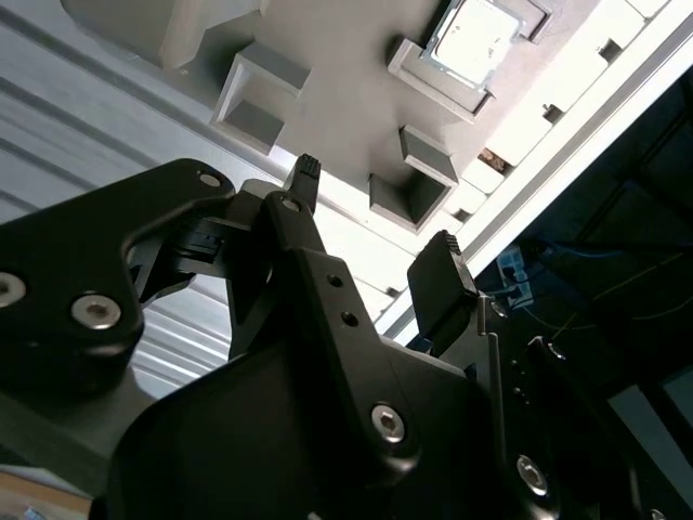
Prompt: How far into the scene is the cpu near column 473, row 38, counting from the camera, in cm? Return JSON.
Response: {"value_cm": 20.7}

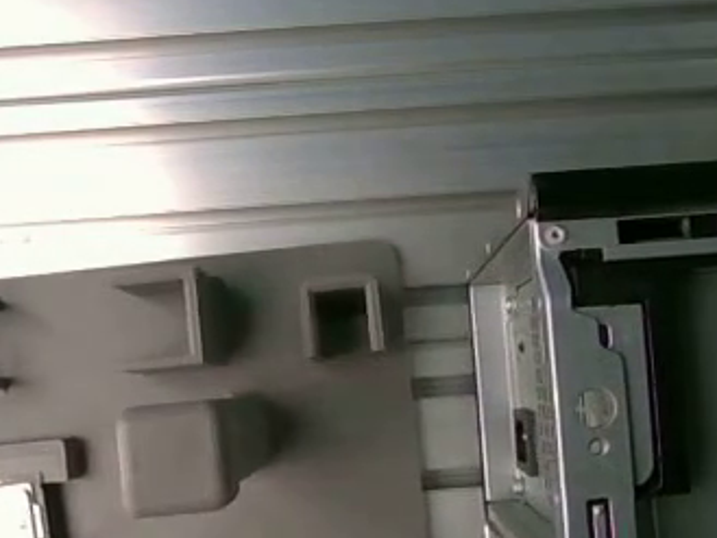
Prompt: How far into the scene is the grey fixture plate near column 314, row 510, counting from the camera, in cm? Return JSON.
Response: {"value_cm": 36.0}

